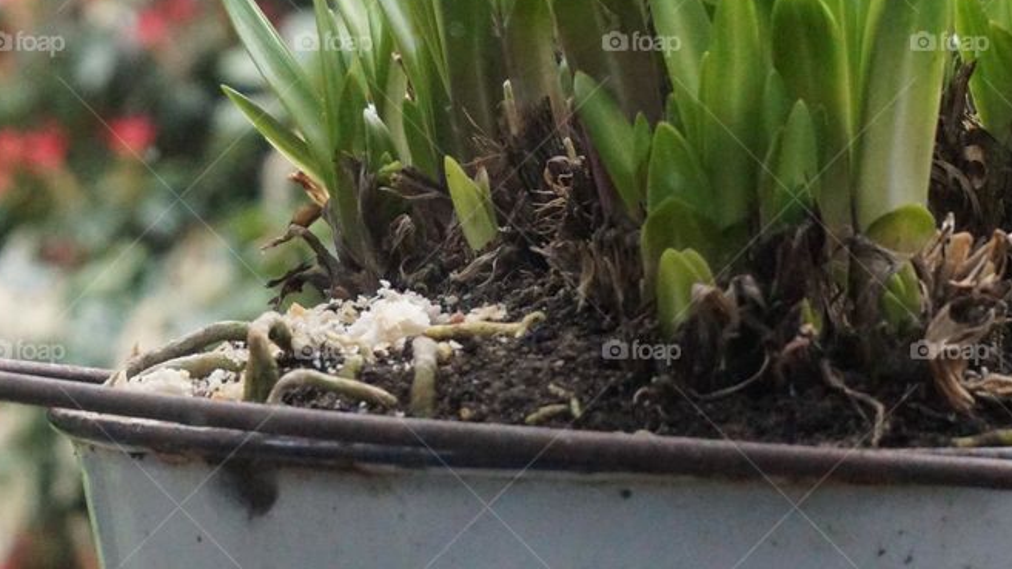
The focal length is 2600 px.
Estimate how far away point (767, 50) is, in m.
0.766
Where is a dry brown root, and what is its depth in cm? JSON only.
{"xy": [331, 387], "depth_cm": 77.8}
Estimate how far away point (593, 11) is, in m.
0.808
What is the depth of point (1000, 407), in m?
0.779
